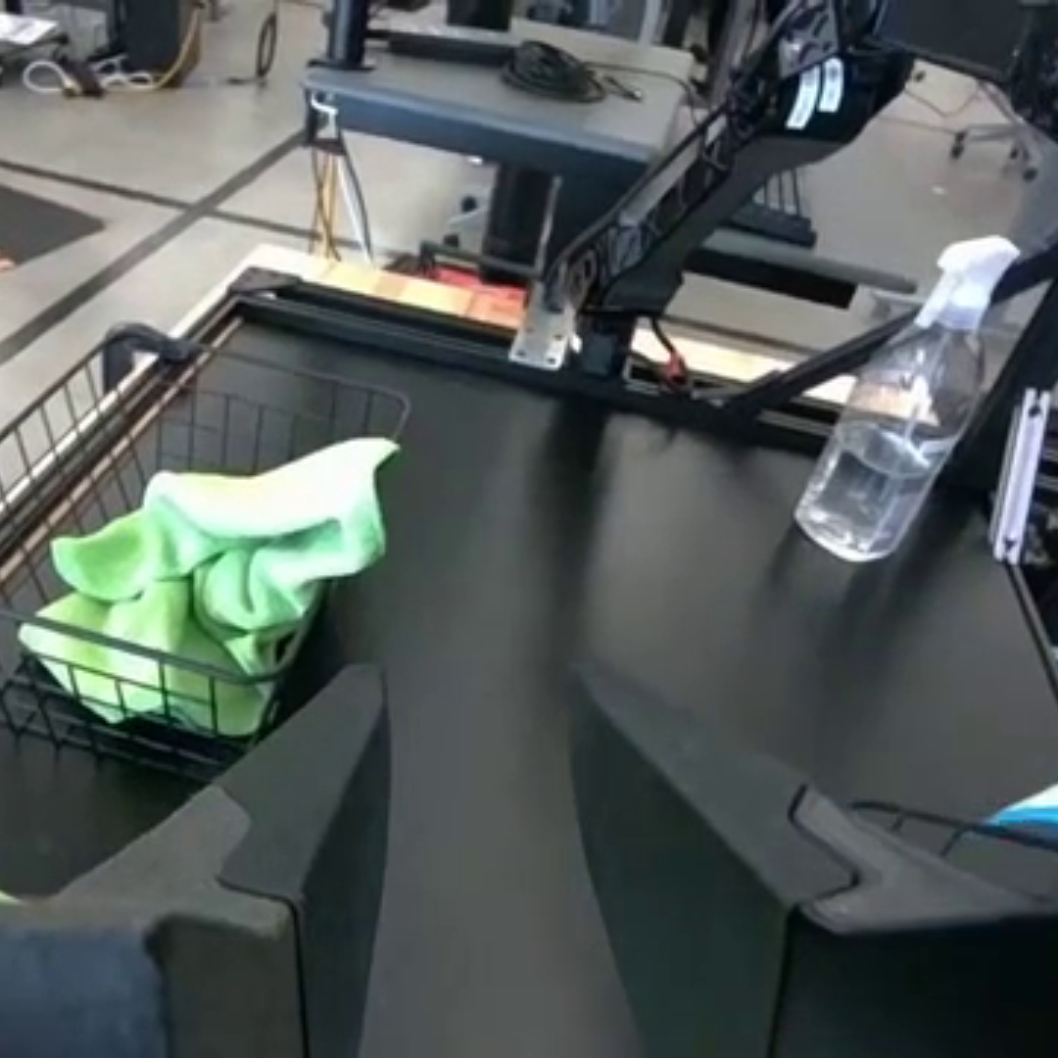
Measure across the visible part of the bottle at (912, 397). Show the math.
True size ~ 25.9 cm
Edges: (835, 553), (993, 238)
Size in the image = sqrt((993 - 835)**2 + (553 - 238)**2) = 352 px
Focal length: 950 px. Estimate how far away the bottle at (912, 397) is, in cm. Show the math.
Distance = focal length * true size / size in the image = 950 * 25.9 / 352 = 69.9 cm
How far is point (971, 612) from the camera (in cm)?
73.5
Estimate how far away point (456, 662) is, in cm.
63.2
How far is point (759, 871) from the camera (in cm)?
6.2
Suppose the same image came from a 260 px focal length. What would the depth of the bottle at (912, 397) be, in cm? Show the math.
Distance = focal length * true size / size in the image = 260 * 25.9 / 352 = 19.1 cm
